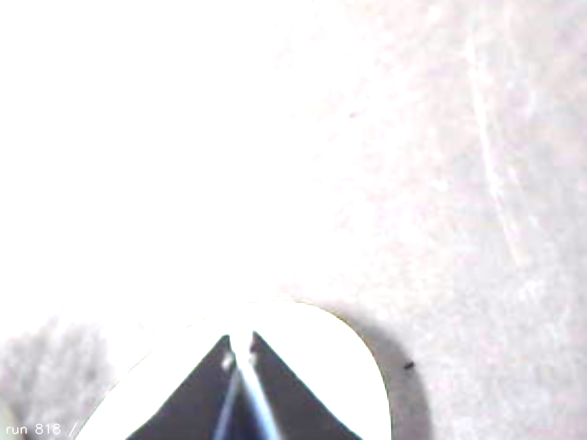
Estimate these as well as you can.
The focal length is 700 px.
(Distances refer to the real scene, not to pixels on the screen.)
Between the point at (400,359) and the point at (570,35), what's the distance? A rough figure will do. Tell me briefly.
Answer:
Best guess: 24 cm.
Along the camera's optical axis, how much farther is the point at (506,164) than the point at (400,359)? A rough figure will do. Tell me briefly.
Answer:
Roughly 6 cm farther from the camera.
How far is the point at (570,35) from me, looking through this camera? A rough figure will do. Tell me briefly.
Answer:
45 cm.
